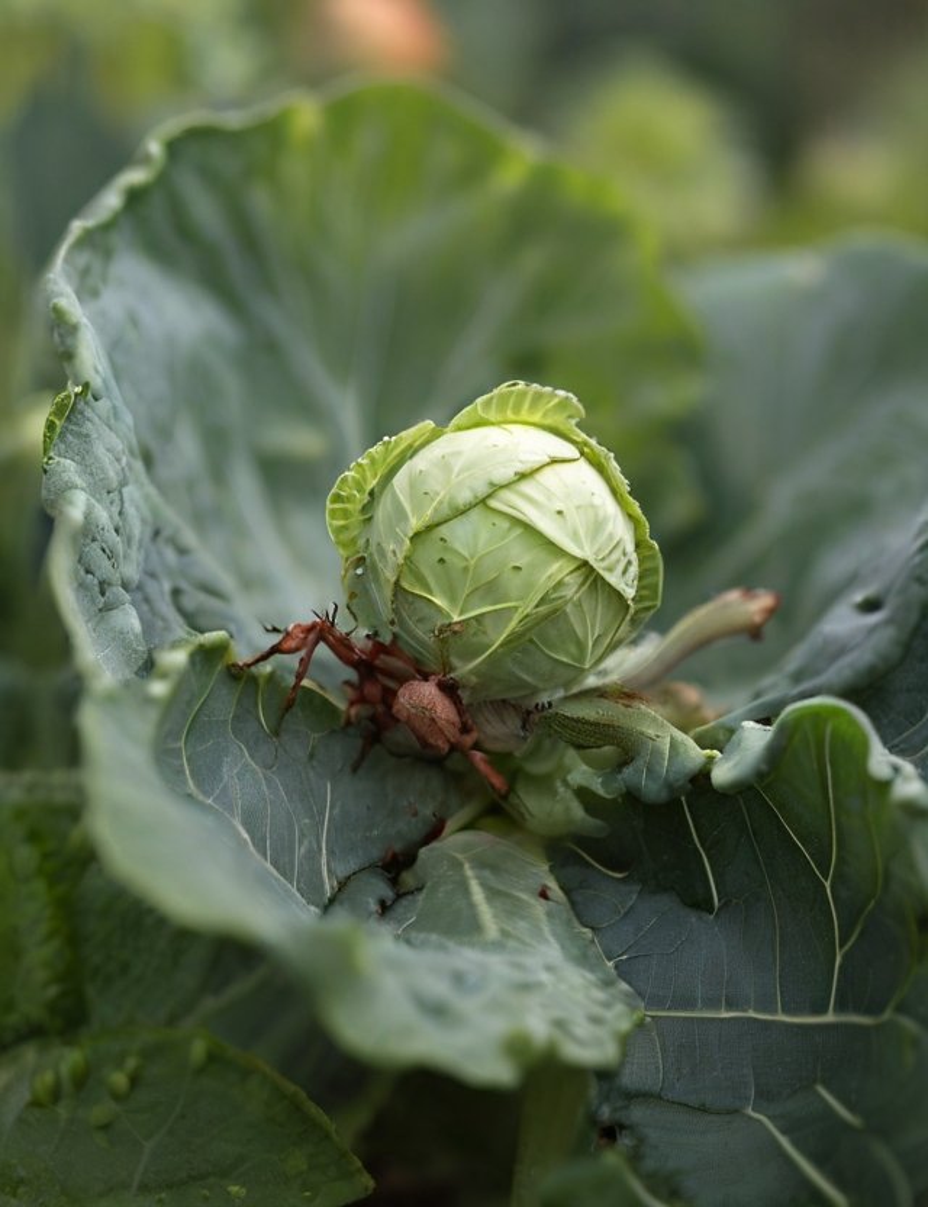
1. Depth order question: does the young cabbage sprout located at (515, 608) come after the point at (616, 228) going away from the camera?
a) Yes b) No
b
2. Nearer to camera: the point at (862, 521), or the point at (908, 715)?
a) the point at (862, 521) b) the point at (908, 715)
b
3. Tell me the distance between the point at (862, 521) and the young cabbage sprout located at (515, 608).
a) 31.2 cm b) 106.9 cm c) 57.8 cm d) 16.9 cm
d
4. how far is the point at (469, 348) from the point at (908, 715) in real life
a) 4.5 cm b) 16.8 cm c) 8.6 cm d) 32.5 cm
b
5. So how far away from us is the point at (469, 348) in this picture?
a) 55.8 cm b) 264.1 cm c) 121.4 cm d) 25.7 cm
a
